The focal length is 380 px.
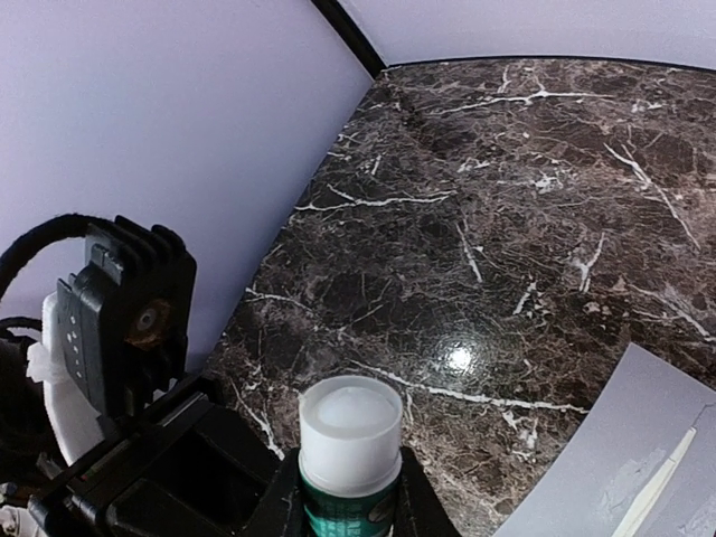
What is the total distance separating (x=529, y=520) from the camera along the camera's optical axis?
0.256 m

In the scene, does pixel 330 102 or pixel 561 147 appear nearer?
pixel 561 147

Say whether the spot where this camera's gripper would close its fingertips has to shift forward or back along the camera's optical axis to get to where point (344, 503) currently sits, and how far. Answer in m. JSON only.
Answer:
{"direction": "back", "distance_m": 0.023}

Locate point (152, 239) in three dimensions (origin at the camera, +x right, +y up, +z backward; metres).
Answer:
(-0.051, 0.008, -0.092)

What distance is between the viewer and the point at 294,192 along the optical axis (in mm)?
682

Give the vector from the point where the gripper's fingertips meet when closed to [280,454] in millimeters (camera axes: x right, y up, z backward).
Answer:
(-85, -180, -344)

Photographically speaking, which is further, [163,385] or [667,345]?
[667,345]

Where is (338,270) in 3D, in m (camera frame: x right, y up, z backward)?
(-0.013, -0.001, -0.523)

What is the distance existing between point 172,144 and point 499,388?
0.537m

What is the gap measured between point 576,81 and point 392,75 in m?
0.363

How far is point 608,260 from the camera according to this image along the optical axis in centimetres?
32.0

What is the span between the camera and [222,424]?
0.134 metres

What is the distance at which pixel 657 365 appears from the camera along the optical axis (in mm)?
251

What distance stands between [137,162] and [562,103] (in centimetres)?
60.0

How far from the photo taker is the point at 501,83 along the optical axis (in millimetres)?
506

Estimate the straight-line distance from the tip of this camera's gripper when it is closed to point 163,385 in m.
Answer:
0.061

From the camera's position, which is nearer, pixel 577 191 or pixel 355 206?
pixel 577 191

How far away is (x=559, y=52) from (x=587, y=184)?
274 millimetres

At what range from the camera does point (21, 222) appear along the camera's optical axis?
38.5cm

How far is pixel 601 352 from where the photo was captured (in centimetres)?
29.0

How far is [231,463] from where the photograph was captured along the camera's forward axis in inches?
4.79

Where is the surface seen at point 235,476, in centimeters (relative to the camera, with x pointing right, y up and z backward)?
(-4.2, -7.7, -12.5)

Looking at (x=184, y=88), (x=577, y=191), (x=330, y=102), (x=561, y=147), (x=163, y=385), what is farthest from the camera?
(x=330, y=102)

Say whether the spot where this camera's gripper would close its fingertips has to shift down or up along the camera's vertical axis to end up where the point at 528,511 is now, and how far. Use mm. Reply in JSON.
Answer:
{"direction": "down", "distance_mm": 158}

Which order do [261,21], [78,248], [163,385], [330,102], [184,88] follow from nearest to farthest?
[163,385], [78,248], [184,88], [261,21], [330,102]

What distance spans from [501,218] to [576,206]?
0.089 m

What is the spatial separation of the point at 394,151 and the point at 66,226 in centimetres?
53.8
